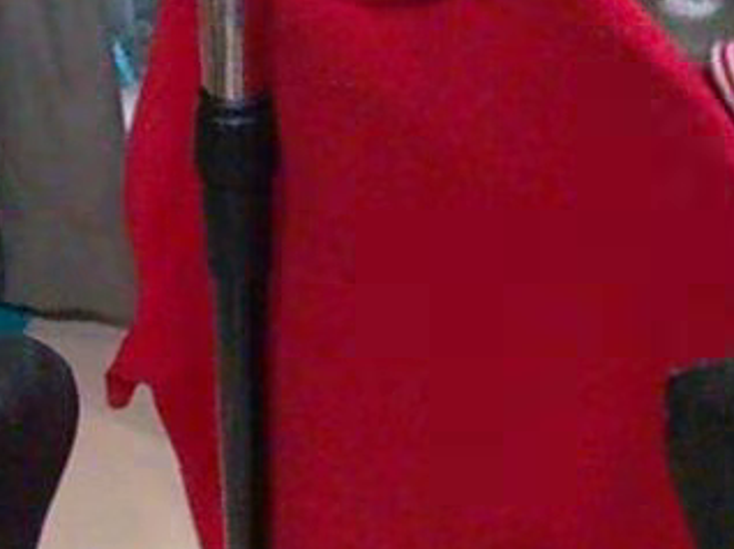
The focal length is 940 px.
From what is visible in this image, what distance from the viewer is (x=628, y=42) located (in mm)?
212

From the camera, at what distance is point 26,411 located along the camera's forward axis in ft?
0.271

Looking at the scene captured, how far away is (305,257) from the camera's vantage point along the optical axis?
1.016 ft

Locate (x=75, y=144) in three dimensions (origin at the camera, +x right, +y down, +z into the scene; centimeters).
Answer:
(-33.4, -14.9, 106.4)

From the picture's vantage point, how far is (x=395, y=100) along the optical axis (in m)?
0.263

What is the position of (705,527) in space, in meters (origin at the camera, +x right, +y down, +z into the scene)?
(0.033, 0.025, 0.094)

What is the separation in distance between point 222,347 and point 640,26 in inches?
7.30

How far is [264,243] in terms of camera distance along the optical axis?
0.311 metres

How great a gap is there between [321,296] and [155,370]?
0.109m

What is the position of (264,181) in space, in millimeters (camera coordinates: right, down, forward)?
(-32, -29, 296)

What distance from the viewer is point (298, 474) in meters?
0.363

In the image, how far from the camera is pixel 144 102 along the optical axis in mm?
321

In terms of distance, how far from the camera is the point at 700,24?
0.778 m

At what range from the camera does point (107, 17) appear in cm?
99.6

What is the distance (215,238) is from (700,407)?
229mm
